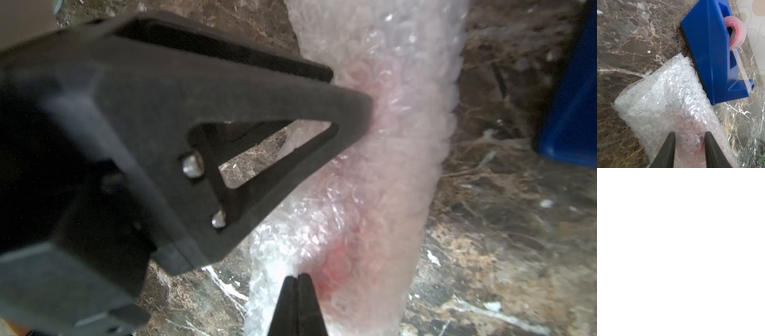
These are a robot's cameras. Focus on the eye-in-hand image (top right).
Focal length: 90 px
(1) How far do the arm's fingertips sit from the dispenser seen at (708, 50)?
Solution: approximately 11.3 cm
